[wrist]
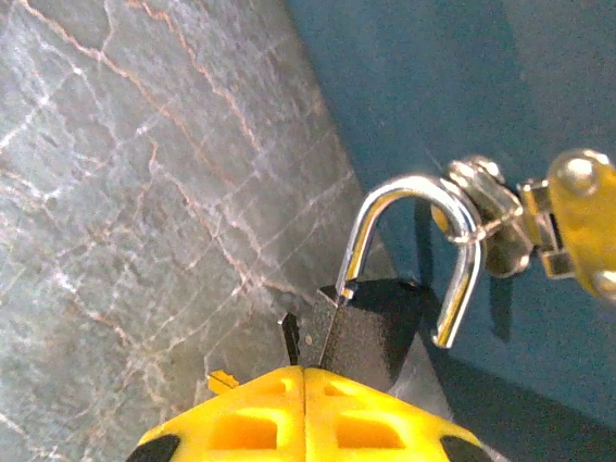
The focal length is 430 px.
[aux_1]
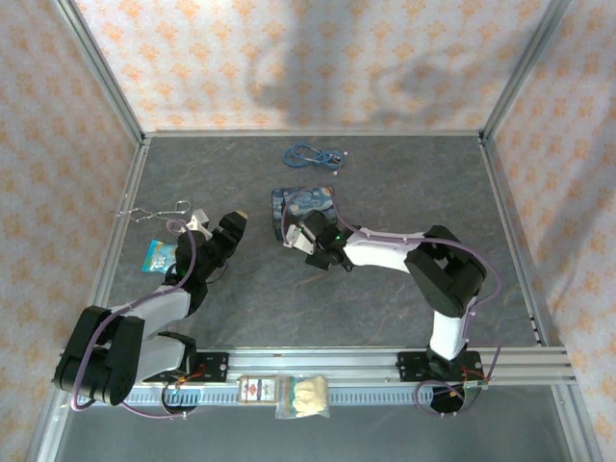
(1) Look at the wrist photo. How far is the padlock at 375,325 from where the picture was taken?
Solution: 9.5 cm or so.
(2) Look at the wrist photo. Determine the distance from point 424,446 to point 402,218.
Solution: Straight line: 5.2 cm.
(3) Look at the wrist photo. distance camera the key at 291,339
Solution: Roughly 10.9 cm from the viewpoint.
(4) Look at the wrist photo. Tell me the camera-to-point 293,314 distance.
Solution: Estimated at 10.8 cm.
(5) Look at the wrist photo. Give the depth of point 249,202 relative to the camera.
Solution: About 10.2 cm.
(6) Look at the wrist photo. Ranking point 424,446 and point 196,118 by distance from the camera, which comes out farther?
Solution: Farther: point 196,118
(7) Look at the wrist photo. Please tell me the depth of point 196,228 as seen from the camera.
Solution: Looks like 9.8 cm.
